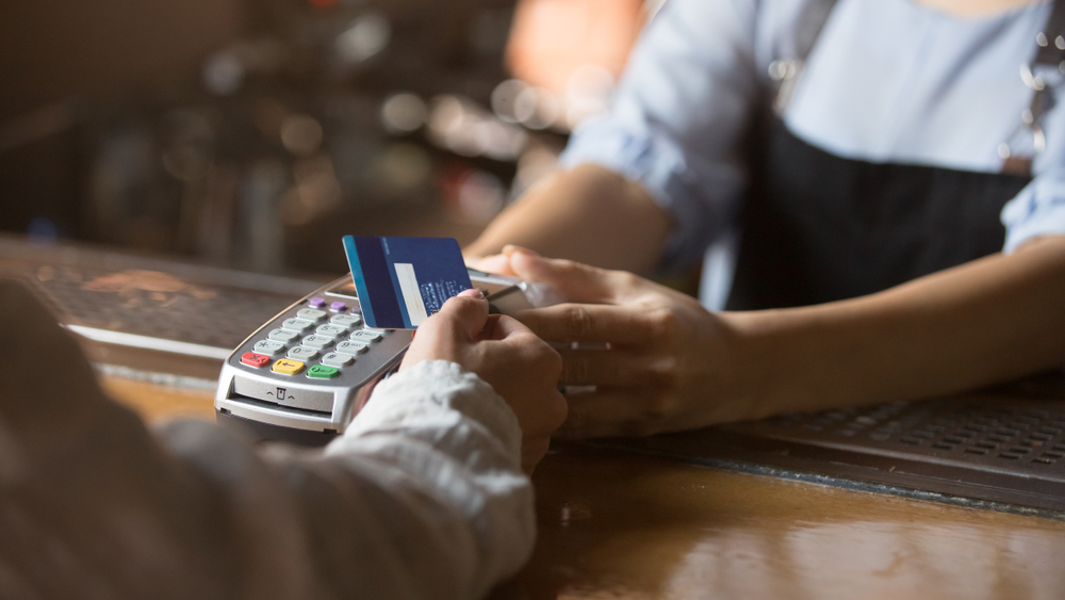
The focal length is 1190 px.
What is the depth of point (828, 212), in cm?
113.8
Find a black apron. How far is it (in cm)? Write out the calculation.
Location: (856, 224)
Edges: (741, 239), (1029, 179)
Size in pixels = sqrt((1029 - 741)^2 + (239 - 179)^2) = 294 px
True size: about 27.7 cm
Distance = focal length * true size / size in pixels = 1190 * 27.7 / 294 = 112.1 cm
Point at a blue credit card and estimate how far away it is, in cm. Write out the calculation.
Location: (404, 277)
Edges: (353, 278), (469, 275)
Size in pixels = sqrt((469 - 353)^2 + (278 - 275)^2) = 116 px
True size: about 7.0 cm
Distance = focal length * true size / size in pixels = 1190 * 7.0 / 116 = 71.8 cm
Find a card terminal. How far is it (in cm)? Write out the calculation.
Location: (326, 361)
Edges: (217, 409), (540, 288)
Size in pixels = sqrt((540 - 217)^2 + (409 - 288)^2) = 345 px
True size: about 19.4 cm
Distance = focal length * true size / size in pixels = 1190 * 19.4 / 345 = 66.9 cm
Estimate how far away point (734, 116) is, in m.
1.18
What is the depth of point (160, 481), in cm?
49.0
